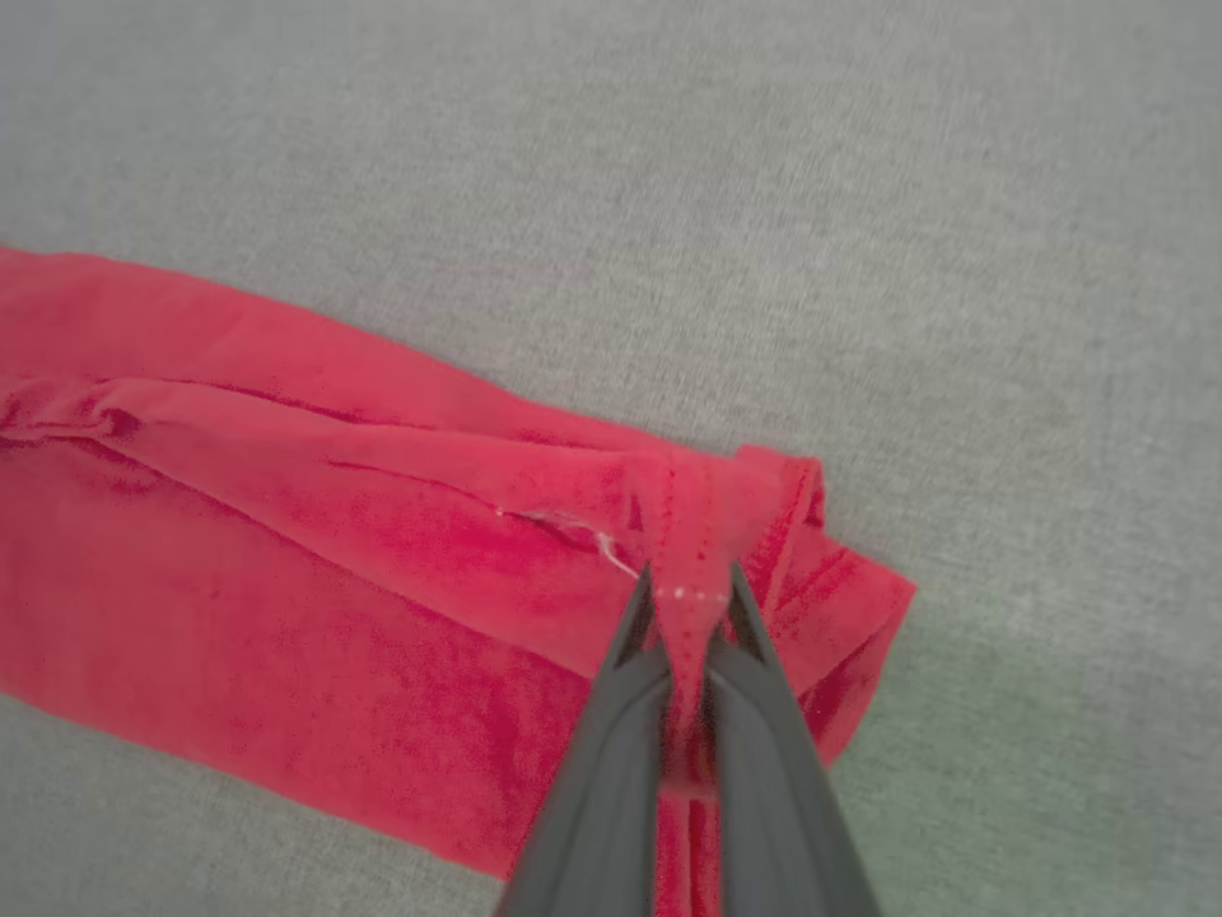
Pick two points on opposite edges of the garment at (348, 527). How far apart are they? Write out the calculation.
True size ≈ 12.5 cm
Edge pixels: (271, 789), (402, 347)
Size in the image = sqrt((402 - 271)^2 + (789 - 347)^2) = 461 px
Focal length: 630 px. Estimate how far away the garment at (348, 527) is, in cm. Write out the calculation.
Depth = focal length * true size / size in the image = 630 * 12.5 / 461 = 17.1 cm
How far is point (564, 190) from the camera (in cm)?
21.9
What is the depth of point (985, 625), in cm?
15.3
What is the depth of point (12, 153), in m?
0.302
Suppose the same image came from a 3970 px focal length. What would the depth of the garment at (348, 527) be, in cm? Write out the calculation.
Depth = focal length * true size / size in the image = 3970 * 12.5 / 461 = 107.6 cm
